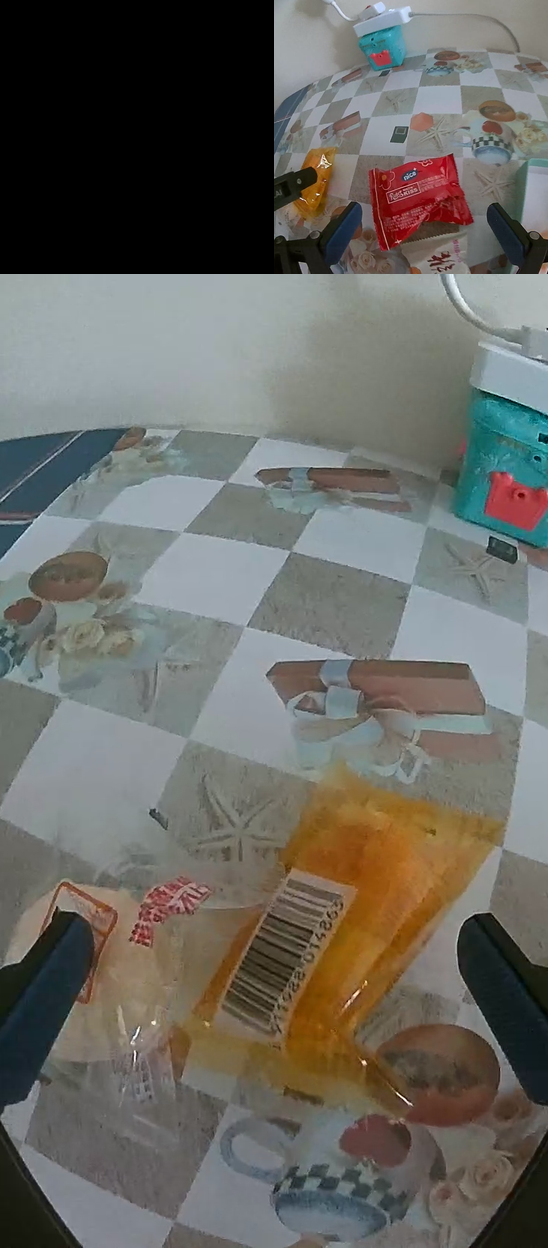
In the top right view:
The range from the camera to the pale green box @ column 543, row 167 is 0.106 meters.
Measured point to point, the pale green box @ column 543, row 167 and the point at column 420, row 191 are 0.127 meters apart.
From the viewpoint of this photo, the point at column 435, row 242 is 0.102 meters away.
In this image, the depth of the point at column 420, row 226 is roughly 0.127 meters.
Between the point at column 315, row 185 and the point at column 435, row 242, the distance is 0.148 meters.
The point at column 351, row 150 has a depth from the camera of 0.202 meters.
